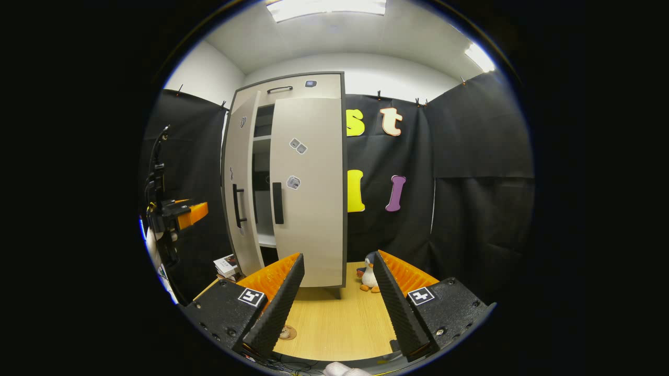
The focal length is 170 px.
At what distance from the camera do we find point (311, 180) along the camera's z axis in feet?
1.615

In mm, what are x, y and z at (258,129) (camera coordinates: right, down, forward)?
(-359, -430, 743)

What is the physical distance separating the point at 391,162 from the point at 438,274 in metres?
1.094

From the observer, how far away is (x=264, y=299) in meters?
0.073

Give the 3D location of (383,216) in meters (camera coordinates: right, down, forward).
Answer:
(0.392, 0.101, 1.207)

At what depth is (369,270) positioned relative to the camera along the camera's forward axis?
0.767 m

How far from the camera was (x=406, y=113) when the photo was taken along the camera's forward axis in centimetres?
113.2

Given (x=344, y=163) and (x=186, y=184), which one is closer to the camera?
(x=344, y=163)

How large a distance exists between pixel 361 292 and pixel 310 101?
919mm

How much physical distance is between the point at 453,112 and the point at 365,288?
142.8 centimetres

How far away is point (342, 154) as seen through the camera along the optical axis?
20.00 inches

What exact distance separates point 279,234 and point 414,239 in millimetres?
1145

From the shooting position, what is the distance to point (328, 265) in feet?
1.809

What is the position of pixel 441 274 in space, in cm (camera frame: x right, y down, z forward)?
(89.7, 64.9, 106.0)

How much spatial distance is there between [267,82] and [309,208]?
1.936 ft

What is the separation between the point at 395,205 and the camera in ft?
3.950

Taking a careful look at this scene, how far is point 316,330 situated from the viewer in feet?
1.533

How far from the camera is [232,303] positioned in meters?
0.062

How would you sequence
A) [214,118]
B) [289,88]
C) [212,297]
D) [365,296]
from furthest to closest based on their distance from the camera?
[214,118] > [365,296] > [289,88] > [212,297]

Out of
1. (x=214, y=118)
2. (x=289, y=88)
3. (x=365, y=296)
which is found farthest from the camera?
(x=214, y=118)

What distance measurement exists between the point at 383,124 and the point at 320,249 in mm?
1126

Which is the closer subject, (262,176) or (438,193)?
(262,176)
